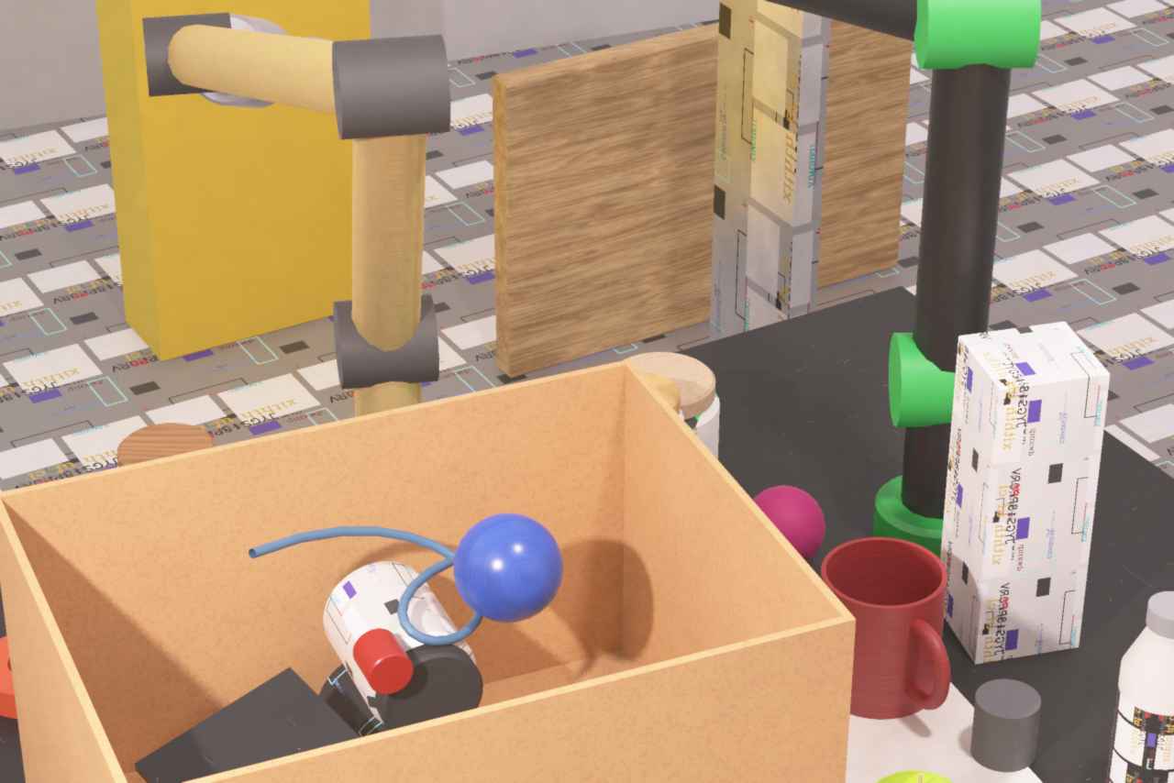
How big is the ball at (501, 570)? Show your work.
Physical size ≈ 6.2 cm
Endpoints: (459, 592), (556, 543)
Apparent size = √((556 - 459)² + (592 - 543)²) = 109 px
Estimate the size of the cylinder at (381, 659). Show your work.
Physical size ≈ 3.8 cm
Endpoints: (365, 632), (400, 689)
Apparent size = √((400 - 365)² + (689 - 632)²) = 67 px
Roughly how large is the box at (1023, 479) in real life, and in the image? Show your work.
Physical size ≈ 22.2 cm
Endpoints: (1009, 657), (1036, 326)
Apparent size = √((1036 - 1009)² + (657 - 326)²) = 332 px
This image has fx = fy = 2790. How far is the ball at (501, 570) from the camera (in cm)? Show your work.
Depth = focal length × physical size / apparent size = 2790 × 6.2 / 109 = 158.7 cm
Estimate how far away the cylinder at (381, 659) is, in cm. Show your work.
Depth = focal length × physical size / apparent size = 2790 × 3.8 / 67 = 158.2 cm
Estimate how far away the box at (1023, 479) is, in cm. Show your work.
Depth = focal length × physical size / apparent size = 2790 × 22.2 / 332 = 186.6 cm
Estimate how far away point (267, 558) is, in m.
1.684
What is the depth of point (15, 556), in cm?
154.4
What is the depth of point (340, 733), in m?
1.579
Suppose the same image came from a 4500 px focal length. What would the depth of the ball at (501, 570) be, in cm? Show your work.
Depth = focal length × physical size / apparent size = 4500 × 6.2 / 109 = 256.0 cm
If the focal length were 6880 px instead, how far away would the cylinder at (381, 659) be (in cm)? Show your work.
Depth = focal length × physical size / apparent size = 6880 × 3.8 / 67 = 390.2 cm
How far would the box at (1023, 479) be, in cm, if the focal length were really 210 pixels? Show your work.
Depth = focal length × physical size / apparent size = 210 × 22.2 / 332 = 14.0 cm
